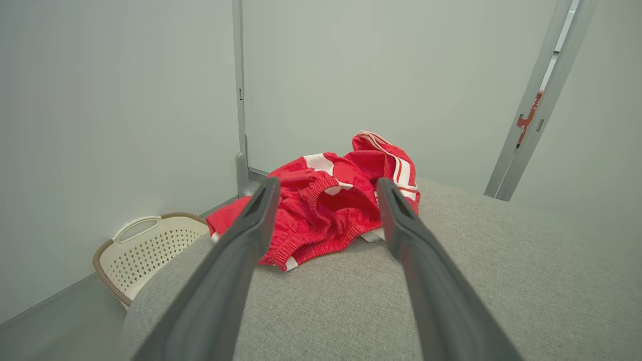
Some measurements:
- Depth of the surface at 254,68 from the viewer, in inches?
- 39.1 inches.
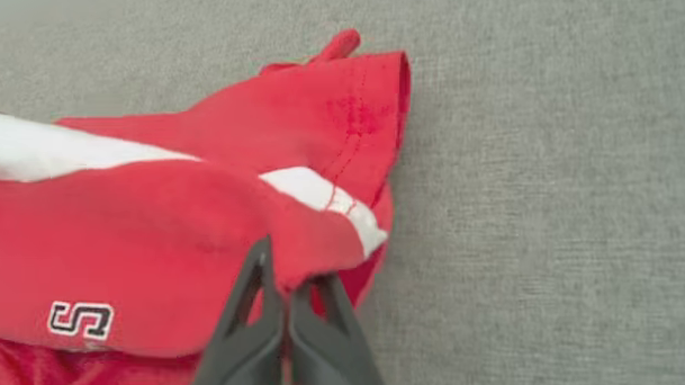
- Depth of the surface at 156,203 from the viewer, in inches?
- 6.8 inches.
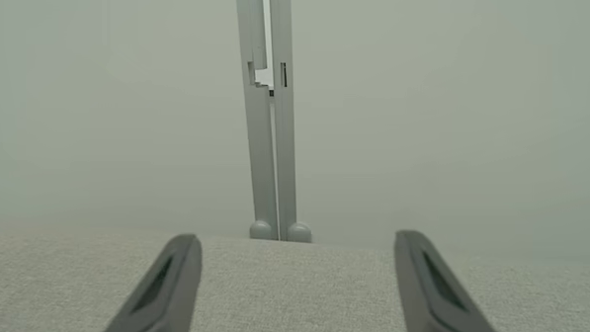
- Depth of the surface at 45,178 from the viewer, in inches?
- 36.0 inches.
